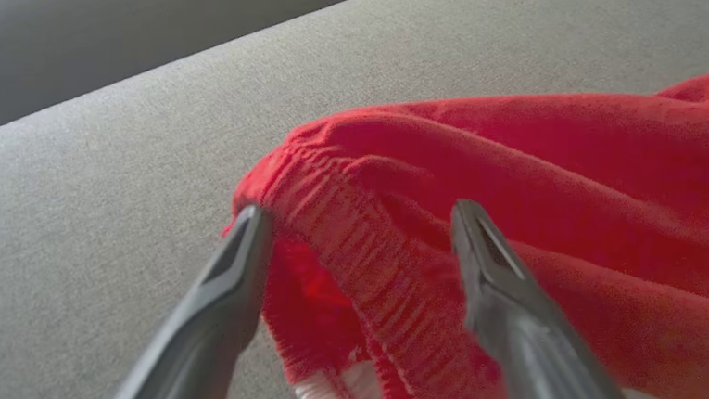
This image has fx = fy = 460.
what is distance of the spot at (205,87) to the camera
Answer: Maybe 25.9 cm.
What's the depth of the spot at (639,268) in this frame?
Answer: The spot at (639,268) sits about 15.9 cm away.
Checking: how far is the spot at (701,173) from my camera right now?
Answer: About 16.9 cm.
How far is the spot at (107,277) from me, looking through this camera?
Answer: Looks like 19.3 cm.
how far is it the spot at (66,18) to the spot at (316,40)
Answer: Somewhere around 23.5 cm.
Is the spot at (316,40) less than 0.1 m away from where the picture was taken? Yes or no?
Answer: no
